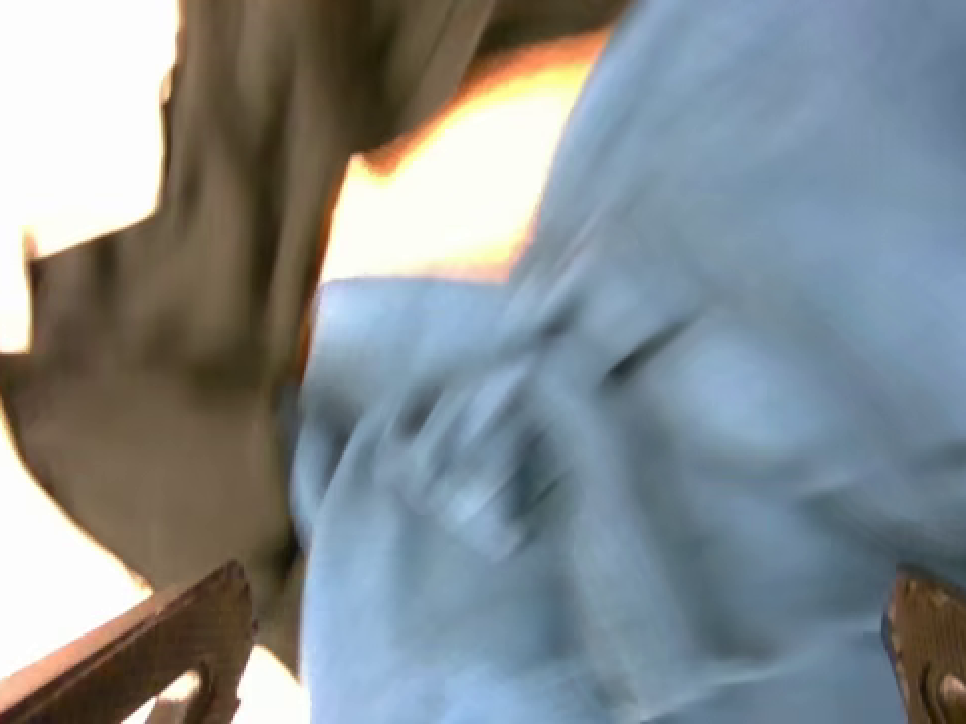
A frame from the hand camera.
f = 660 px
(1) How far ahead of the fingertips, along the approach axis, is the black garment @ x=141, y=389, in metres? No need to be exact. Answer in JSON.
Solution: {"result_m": 0.12}
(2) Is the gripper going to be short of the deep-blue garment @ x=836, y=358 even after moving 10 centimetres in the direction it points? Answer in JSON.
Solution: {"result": true}
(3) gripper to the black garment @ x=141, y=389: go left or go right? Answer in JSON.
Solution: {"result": "left"}
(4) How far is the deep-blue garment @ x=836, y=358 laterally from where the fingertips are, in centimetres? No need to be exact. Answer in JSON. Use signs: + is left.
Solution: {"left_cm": -10}
